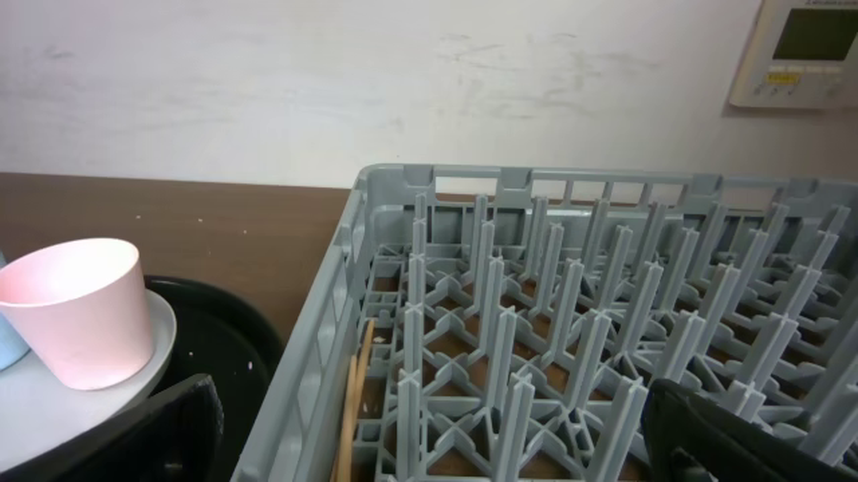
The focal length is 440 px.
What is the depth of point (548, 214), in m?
0.450
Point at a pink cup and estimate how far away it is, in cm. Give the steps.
Position in the image: (99, 347)
Edge pixels: (63, 244), (88, 388)
Size in pixels = √((88 − 63)² + (388 − 244)²) = 146 px
Real size ≈ 10.0 cm
Depth = focal length × real size / size in pixels = 440 × 10.0 / 146 = 30.1 cm
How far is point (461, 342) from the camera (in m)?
0.348
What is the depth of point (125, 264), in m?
0.297
